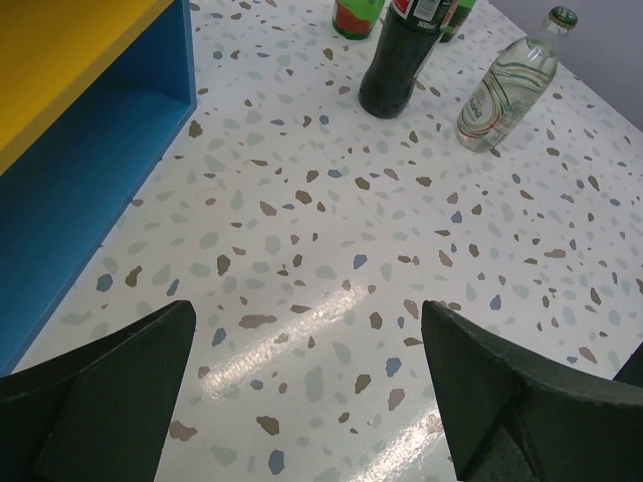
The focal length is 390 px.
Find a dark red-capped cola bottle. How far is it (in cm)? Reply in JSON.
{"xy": [414, 27], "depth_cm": 38.6}
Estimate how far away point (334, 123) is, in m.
0.47
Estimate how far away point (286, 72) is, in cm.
49.4
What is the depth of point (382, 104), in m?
0.48
